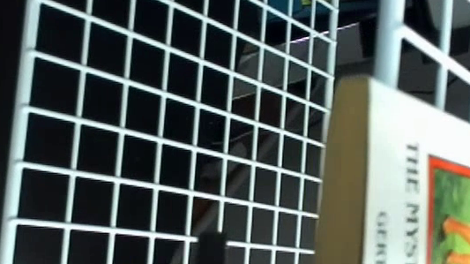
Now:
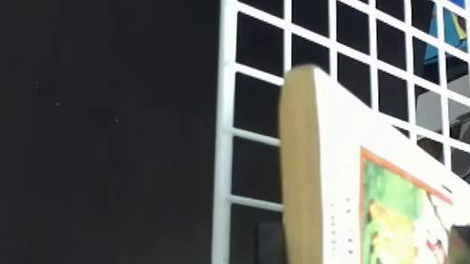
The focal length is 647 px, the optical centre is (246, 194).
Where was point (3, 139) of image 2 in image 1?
out of view
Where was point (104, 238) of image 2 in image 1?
out of view
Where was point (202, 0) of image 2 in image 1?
out of view
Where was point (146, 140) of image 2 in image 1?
out of view
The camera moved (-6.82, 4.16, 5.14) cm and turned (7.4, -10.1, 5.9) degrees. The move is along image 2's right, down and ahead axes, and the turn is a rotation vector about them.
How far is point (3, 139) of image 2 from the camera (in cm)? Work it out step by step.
Same point in image 1: out of view, so can't triangulate
Estimated depth ≈ 38.5 cm
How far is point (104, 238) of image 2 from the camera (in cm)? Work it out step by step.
Same point in image 1: out of view, so can't triangulate
Estimated depth ≈ 41.5 cm
